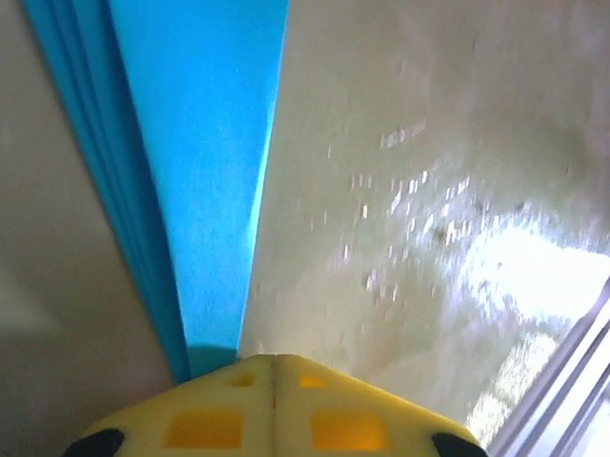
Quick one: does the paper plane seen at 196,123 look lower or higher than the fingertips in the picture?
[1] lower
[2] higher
2
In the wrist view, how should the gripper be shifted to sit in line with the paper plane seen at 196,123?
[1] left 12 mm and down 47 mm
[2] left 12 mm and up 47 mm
2
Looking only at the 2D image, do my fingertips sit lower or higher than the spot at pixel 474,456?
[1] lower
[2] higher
2
